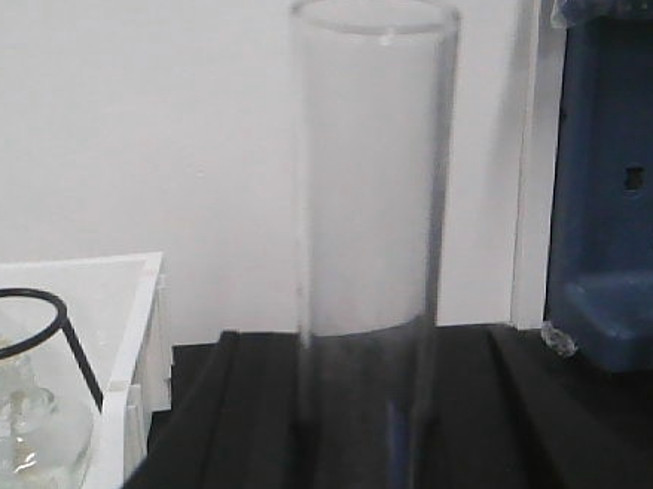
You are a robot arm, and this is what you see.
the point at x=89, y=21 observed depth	540 mm
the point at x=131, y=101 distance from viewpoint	565 mm
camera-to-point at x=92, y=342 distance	549 mm
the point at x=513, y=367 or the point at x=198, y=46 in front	the point at x=513, y=367
